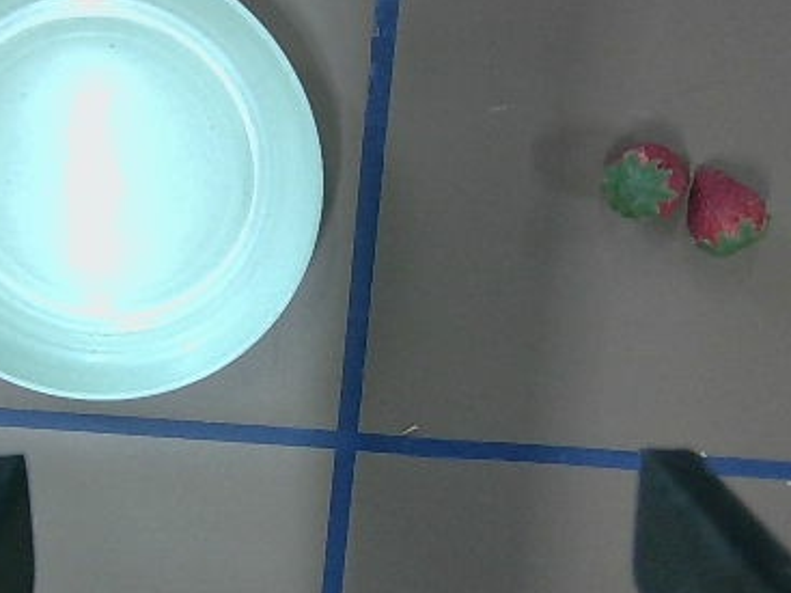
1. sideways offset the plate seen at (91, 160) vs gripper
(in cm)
left 9.0
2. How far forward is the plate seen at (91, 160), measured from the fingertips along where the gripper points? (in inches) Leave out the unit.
11.1
